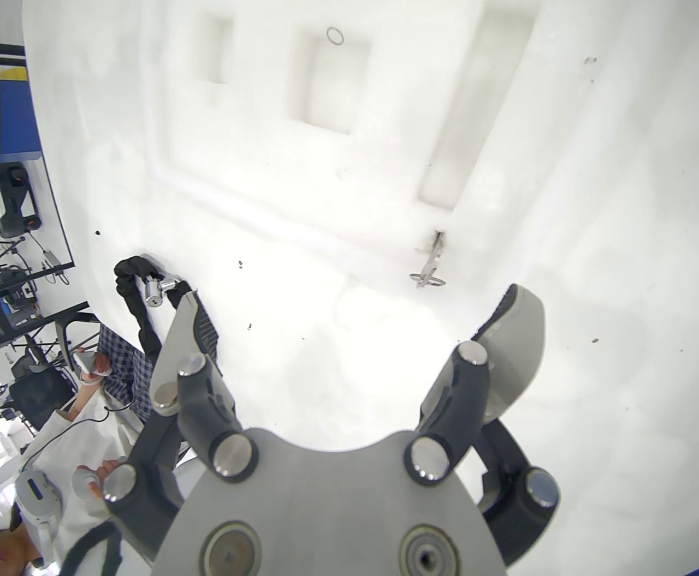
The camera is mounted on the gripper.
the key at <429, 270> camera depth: 16 cm
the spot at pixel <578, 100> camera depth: 11 cm
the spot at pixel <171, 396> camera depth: 8 cm
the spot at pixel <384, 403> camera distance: 27 cm
